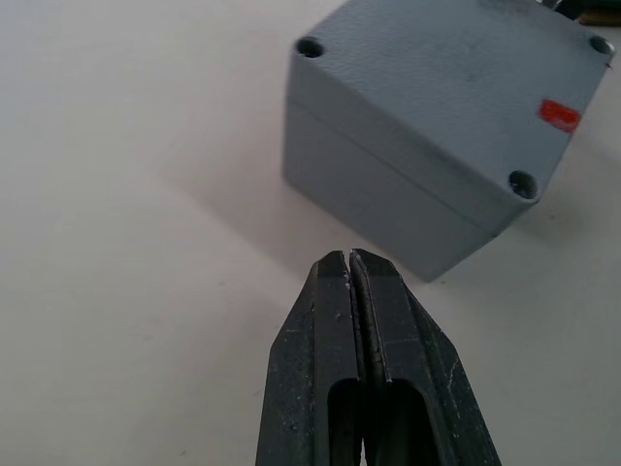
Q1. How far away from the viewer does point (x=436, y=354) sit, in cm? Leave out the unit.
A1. 6.2

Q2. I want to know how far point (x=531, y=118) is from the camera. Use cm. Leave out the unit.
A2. 10.1

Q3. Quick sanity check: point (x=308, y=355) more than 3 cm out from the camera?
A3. yep

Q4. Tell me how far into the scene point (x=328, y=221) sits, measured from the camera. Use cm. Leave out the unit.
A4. 14.3

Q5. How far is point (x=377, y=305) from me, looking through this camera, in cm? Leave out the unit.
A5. 6.9

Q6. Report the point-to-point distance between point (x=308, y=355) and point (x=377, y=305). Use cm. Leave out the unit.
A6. 1.6

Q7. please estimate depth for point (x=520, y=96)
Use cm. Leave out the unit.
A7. 10.4

